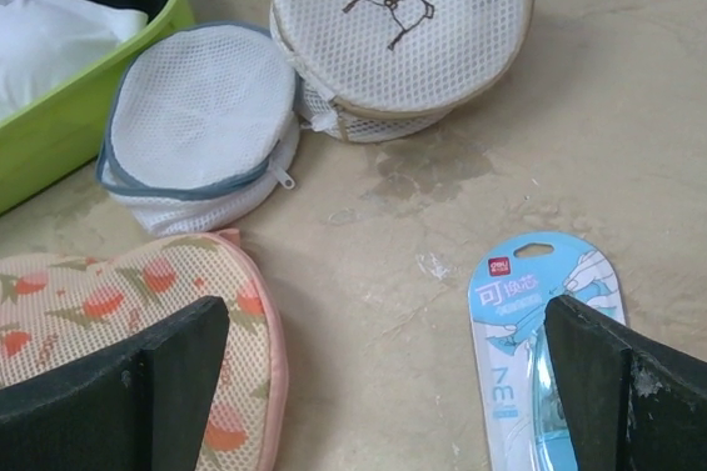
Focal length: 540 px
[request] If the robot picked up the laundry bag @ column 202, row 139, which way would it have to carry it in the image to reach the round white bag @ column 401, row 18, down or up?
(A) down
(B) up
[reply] (B) up
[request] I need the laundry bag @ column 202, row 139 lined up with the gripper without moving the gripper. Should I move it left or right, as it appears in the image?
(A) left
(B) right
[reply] (B) right
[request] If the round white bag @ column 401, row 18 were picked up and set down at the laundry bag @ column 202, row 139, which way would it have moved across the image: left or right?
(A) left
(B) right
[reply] (A) left
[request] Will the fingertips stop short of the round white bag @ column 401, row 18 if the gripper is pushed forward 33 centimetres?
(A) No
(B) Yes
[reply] (A) No
